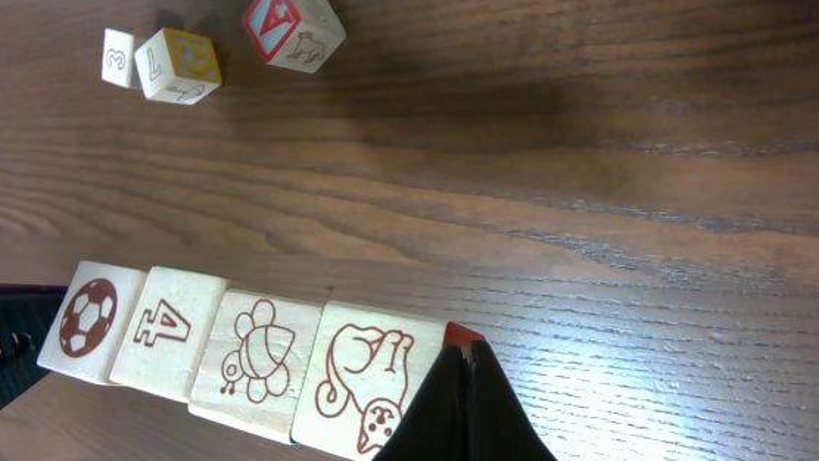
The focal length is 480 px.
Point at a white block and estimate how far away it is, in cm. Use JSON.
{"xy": [89, 329], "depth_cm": 13.8}
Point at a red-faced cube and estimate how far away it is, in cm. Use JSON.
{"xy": [290, 19], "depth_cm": 21.1}
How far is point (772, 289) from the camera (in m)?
0.160
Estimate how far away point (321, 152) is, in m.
0.249
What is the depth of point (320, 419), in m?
0.103
